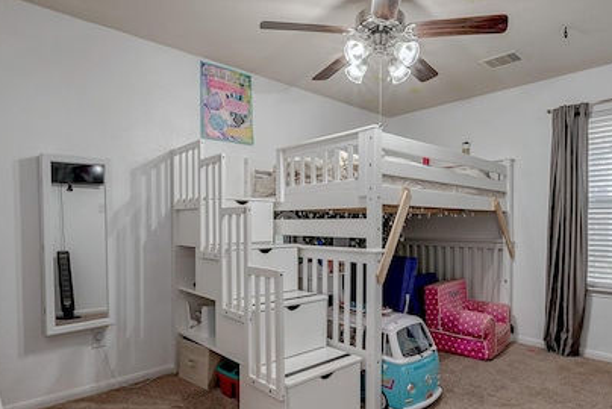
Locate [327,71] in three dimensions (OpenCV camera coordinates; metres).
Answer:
(0.16, -0.87, 2.66)

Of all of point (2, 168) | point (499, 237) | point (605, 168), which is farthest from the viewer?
point (499, 237)

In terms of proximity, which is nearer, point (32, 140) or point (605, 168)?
point (32, 140)

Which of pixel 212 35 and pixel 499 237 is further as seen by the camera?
pixel 499 237

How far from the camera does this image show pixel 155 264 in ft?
9.96

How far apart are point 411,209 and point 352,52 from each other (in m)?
1.16

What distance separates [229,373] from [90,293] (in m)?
1.06

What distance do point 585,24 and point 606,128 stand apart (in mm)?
1025

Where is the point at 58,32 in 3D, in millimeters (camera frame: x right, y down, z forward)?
(-1534, -1068, 2699)

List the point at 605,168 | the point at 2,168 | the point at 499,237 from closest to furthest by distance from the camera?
the point at 2,168 → the point at 605,168 → the point at 499,237

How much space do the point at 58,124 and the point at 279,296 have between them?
1840 millimetres

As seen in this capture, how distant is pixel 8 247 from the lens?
2502 millimetres

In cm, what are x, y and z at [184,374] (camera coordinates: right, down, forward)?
(-88, 125, 292)

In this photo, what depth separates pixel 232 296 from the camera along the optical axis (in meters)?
2.51

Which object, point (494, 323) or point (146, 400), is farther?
point (494, 323)

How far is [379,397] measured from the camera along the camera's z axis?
7.42ft

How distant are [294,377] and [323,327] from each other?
1.66 ft

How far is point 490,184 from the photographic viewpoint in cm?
333

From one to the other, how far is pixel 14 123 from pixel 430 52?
279 centimetres

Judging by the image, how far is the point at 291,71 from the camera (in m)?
3.51

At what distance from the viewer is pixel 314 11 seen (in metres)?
2.51

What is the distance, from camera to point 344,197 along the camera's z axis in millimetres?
2378

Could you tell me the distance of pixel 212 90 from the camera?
10.9ft
